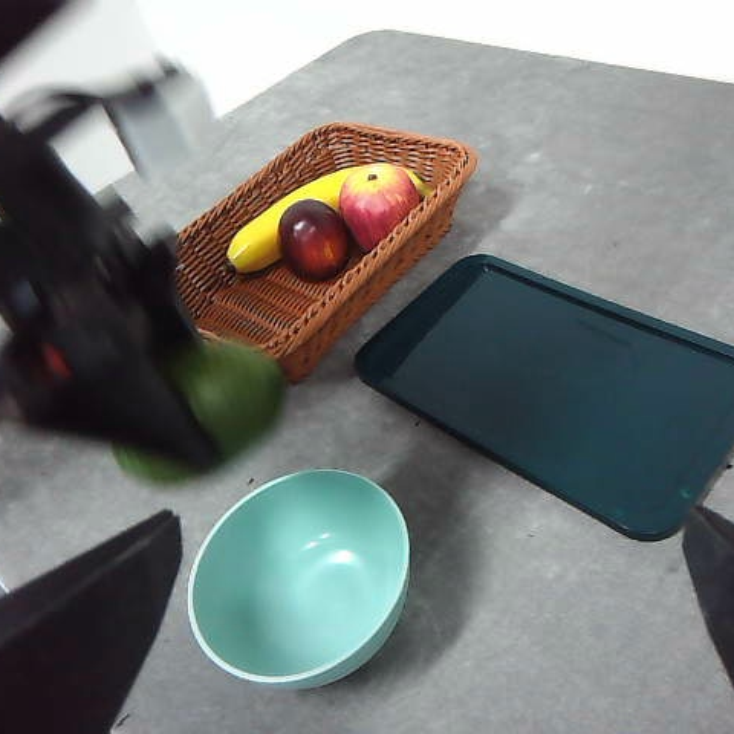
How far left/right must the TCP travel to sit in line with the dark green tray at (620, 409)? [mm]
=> 125 millimetres to the right
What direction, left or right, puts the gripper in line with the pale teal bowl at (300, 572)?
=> Left
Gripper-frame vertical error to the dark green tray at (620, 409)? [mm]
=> 122 millimetres down
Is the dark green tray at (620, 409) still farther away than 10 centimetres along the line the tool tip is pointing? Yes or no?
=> Yes
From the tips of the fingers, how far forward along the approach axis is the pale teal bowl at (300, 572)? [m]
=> 0.233 metres
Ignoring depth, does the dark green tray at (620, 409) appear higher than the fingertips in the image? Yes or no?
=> Yes
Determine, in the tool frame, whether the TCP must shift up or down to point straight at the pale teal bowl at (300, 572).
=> Down
